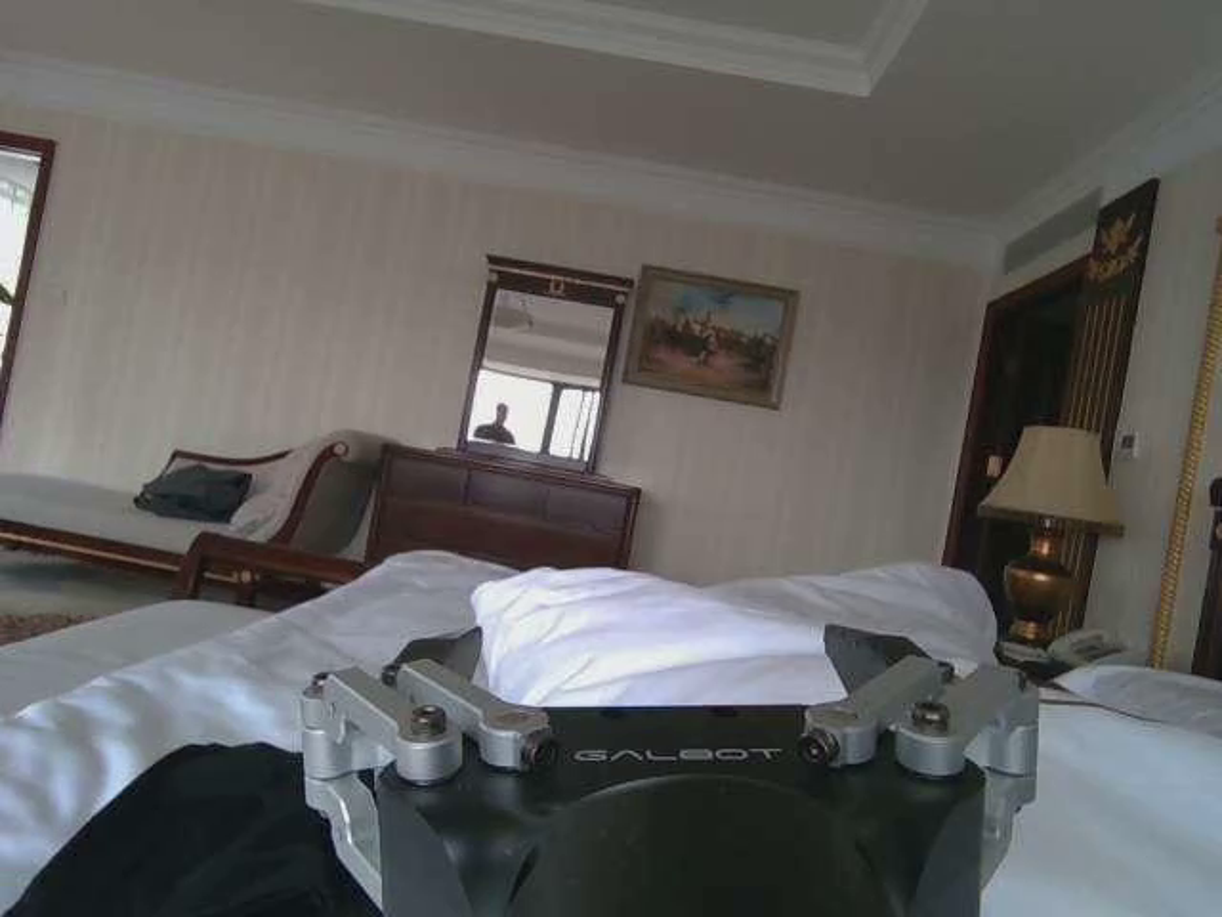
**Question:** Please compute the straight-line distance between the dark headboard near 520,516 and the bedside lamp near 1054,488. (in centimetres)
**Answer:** 204.8 cm

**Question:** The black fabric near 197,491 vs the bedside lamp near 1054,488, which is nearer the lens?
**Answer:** The bedside lamp

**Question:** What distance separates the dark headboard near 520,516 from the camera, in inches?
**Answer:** 130.7 in

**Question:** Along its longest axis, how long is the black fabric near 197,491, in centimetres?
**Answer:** 42.4 cm

